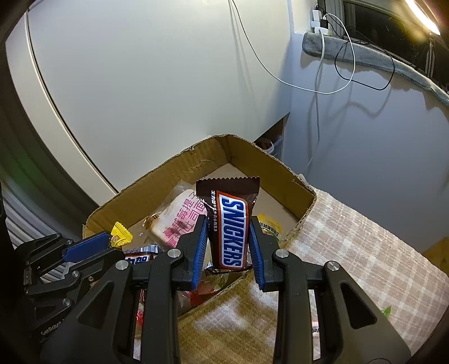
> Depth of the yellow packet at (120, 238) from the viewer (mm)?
126 mm
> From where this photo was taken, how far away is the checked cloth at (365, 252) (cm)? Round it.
16 cm
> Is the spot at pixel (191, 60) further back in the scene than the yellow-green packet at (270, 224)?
yes
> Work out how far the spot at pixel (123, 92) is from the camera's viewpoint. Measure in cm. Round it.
20 cm
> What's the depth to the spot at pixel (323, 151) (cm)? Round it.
62 cm
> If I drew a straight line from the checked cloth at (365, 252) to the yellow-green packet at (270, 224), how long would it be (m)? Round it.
0.15 m
